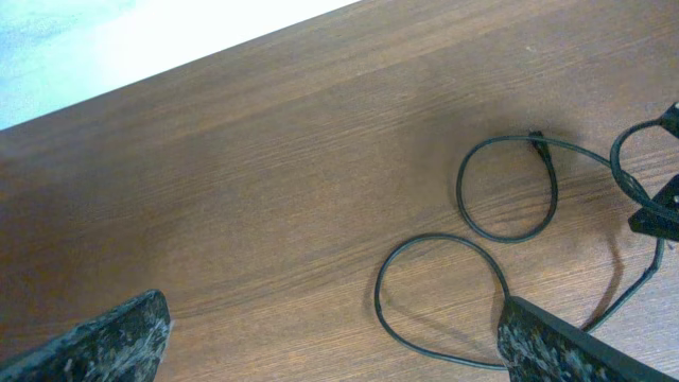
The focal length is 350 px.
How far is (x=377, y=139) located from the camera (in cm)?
46.9

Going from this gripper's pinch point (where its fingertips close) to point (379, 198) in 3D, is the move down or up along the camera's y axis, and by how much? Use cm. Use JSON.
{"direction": "up", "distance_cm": 2.5}

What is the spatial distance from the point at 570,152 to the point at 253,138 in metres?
0.42

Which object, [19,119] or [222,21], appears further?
[19,119]

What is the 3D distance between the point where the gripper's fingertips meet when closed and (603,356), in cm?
5.9

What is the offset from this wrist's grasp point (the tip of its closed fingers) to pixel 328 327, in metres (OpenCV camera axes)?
(-0.013, 0.122, 0.299)

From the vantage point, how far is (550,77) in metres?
0.45

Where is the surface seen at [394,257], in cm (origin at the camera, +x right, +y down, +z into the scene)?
(6.4, 7.7, 40.7)

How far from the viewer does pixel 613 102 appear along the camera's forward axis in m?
0.42

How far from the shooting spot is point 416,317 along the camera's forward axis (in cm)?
38.0

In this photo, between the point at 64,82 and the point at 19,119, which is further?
the point at 19,119

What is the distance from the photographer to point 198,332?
0.42 meters

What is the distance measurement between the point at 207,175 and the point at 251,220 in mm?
105

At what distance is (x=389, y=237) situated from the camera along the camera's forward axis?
0.42 meters

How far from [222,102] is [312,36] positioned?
180 mm

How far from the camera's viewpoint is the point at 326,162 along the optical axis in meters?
0.47

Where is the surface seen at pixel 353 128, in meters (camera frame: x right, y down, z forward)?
(0.019, -0.088, 0.482)

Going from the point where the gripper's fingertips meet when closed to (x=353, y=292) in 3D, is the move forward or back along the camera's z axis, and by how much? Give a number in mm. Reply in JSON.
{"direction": "forward", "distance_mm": 307}

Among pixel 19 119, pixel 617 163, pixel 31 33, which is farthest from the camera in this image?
pixel 19 119

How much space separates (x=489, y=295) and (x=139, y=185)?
50.3 cm

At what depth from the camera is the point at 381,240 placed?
16.47 inches

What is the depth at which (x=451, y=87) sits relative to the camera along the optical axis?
47.7 centimetres

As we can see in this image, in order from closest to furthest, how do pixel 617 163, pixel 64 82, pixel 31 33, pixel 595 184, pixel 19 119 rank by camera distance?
pixel 617 163, pixel 595 184, pixel 31 33, pixel 64 82, pixel 19 119

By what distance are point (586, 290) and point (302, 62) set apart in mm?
479

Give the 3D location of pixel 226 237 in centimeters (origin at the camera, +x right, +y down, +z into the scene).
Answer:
(-15.2, 6.1, 45.9)

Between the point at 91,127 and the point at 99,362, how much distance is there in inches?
25.55

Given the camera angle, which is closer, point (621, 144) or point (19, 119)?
point (621, 144)
